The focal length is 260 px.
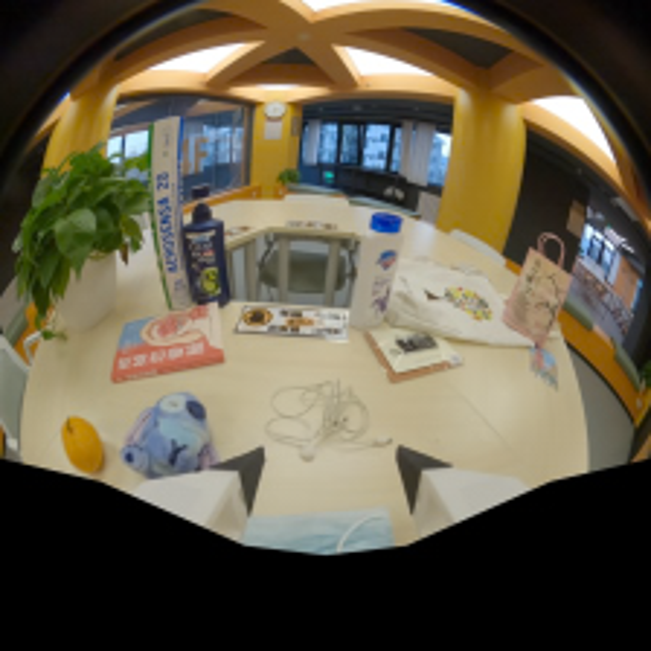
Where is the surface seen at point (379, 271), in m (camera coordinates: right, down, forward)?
(0.084, -0.087, 0.387)

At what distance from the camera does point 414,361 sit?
390mm

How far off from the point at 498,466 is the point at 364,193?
5.75 meters

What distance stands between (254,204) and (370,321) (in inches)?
46.00

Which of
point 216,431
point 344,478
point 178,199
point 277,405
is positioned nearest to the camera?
point 344,478

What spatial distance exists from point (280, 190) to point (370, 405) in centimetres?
506.5

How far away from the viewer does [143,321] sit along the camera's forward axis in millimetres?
400

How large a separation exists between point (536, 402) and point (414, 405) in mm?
270

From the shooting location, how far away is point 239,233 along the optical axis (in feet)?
2.76

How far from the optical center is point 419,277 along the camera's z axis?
2.099ft

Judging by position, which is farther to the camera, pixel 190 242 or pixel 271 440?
pixel 190 242

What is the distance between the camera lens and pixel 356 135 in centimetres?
443.2

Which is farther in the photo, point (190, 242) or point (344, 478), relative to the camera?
point (190, 242)

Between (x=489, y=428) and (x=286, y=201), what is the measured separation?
56.65 inches

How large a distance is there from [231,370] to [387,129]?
5.69 metres

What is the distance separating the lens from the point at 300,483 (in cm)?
23.6

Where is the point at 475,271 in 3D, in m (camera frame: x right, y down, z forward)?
(0.497, -0.185, 0.726)

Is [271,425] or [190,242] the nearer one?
[271,425]

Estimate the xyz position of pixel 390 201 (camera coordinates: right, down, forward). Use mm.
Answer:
(1357, -2612, 4715)

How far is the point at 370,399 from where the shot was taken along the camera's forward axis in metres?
0.34

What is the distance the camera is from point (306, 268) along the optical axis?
4.391ft

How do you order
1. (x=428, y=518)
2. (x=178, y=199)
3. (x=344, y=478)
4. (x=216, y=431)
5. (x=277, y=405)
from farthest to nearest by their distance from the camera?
1. (x=178, y=199)
2. (x=277, y=405)
3. (x=216, y=431)
4. (x=344, y=478)
5. (x=428, y=518)

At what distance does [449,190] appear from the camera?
2.09 meters
